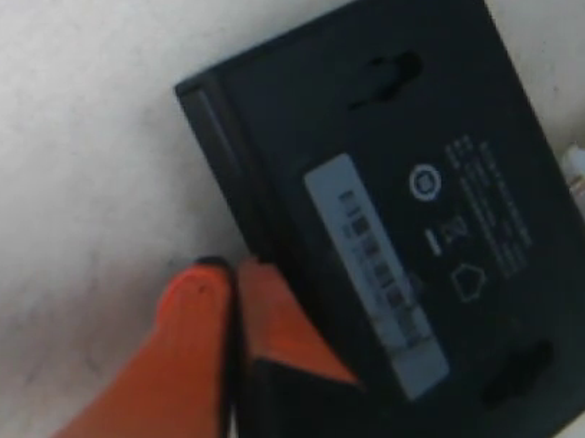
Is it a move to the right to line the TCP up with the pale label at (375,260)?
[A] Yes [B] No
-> A
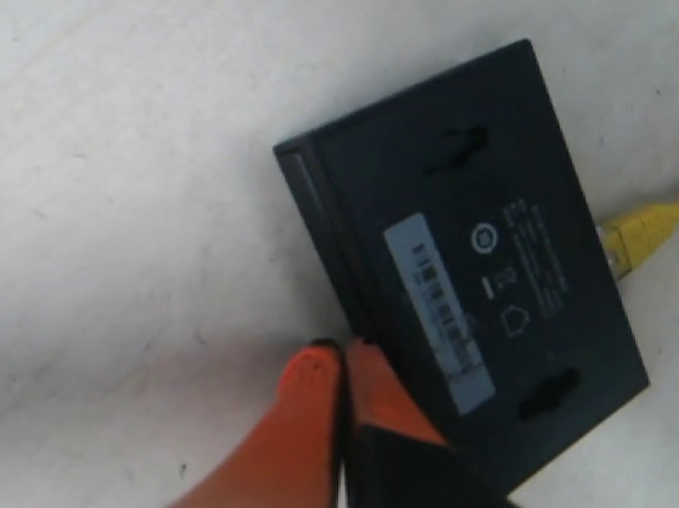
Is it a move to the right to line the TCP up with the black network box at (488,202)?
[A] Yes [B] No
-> A
